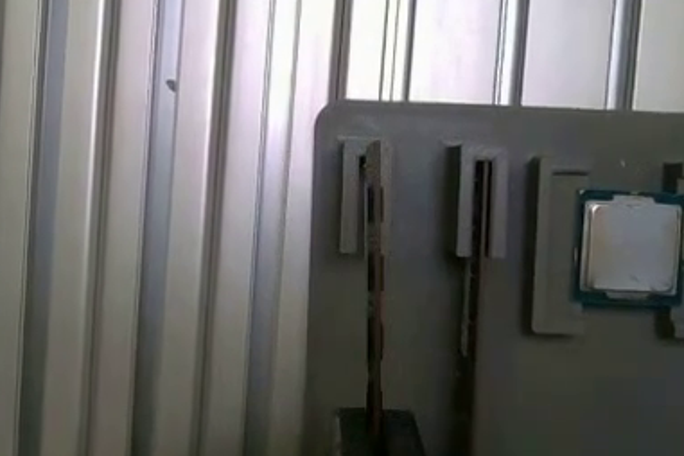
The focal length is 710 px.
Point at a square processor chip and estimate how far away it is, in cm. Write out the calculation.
Location: (631, 248)
Opposite edges: (628, 303), (633, 192)
Apparent size = √((633 - 628)² + (303 - 192)²) = 111 px
Real size ≈ 3.6 cm
Distance from the camera = focal length × real size / apparent size = 710 × 3.6 / 111 = 23.0 cm
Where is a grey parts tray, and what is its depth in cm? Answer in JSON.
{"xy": [650, 406], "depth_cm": 24.3}
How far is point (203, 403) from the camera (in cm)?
24.9
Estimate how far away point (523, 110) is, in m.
0.239
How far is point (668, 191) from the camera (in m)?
0.235
